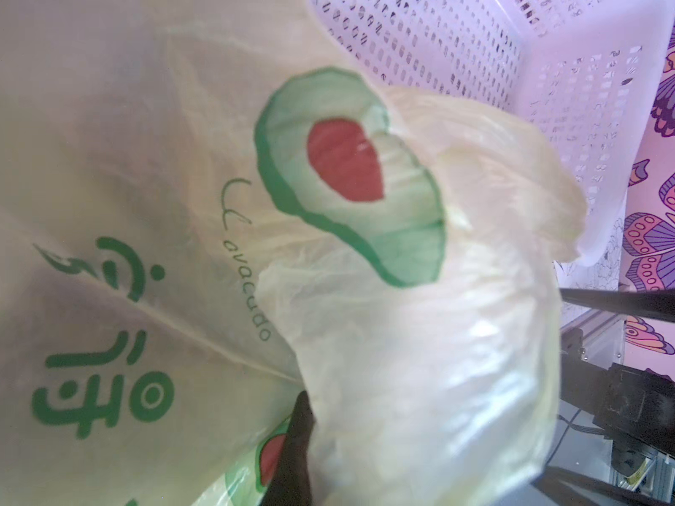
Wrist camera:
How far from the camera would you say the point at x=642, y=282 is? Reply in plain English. The camera is 61.6 cm from the point at x=642, y=282.
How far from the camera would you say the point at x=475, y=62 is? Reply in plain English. The camera is 30.6 cm from the point at x=475, y=62.
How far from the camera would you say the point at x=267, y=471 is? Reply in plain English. The camera is 16.6 cm from the point at x=267, y=471.
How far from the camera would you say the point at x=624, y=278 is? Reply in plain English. The camera is 63.2 cm from the point at x=624, y=278.
